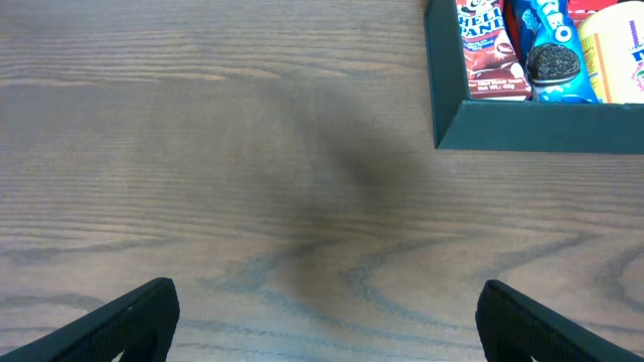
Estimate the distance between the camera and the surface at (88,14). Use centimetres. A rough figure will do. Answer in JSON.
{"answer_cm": 42}
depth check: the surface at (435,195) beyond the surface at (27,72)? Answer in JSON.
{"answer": false}
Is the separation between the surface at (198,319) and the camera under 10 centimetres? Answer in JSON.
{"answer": false}
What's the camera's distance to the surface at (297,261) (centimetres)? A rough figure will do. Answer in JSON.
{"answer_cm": 28}
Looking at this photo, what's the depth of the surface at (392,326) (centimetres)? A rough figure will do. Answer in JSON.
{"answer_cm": 26}
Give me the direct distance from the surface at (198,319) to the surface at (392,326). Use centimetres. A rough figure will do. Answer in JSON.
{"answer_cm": 16}
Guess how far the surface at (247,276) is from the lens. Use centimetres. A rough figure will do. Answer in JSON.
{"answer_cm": 28}
